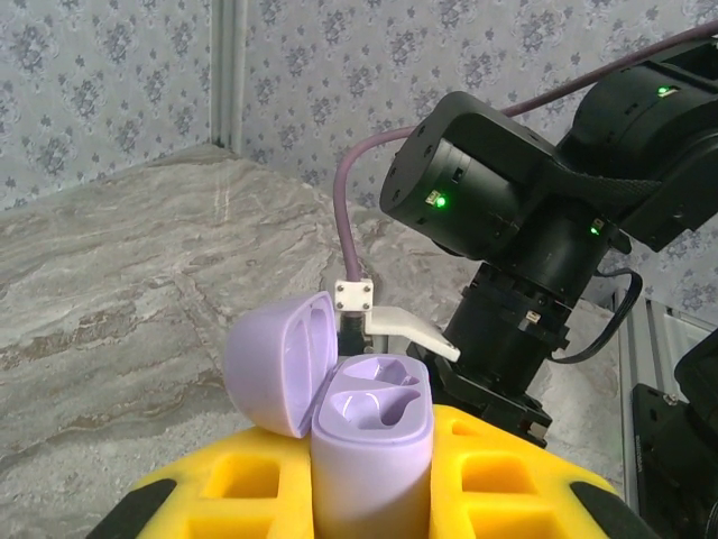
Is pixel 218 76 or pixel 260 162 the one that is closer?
pixel 218 76

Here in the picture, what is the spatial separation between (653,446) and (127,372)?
0.470 metres

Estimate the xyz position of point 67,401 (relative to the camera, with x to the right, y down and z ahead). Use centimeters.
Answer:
(-22.5, 10.2, 33.9)

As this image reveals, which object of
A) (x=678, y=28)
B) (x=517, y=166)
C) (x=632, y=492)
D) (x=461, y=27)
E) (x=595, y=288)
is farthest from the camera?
(x=595, y=288)

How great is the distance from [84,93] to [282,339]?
66.0 centimetres

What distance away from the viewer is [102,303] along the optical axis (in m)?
0.426

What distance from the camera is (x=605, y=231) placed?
0.215 meters

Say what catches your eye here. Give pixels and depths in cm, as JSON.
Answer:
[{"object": "lilac case", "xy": [370, 434], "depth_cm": 6.4}]

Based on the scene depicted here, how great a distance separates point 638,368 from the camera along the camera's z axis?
51.3 centimetres

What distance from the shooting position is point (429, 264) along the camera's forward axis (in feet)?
1.988

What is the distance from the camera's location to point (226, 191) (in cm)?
64.9

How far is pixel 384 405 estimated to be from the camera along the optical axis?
7.4cm

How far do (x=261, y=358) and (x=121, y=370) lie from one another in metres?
0.366

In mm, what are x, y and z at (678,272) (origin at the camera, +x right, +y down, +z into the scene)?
(447, 4, 606)

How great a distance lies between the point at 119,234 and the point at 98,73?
0.235 meters

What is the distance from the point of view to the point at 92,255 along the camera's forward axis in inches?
18.79

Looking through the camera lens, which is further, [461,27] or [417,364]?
[461,27]

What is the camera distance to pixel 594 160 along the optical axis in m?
0.202
